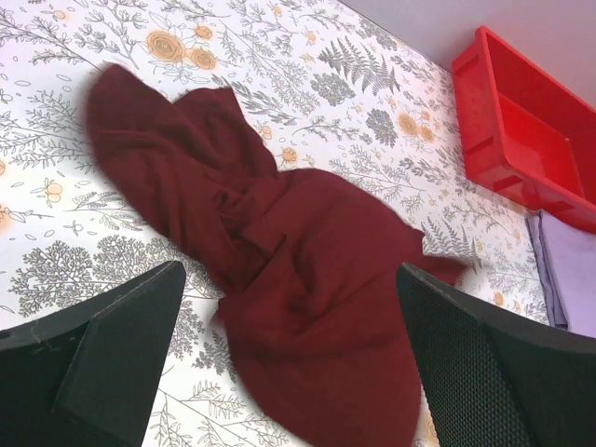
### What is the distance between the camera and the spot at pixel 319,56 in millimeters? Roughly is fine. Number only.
505

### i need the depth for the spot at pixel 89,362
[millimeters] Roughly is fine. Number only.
82

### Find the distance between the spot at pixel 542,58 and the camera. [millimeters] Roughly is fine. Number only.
690

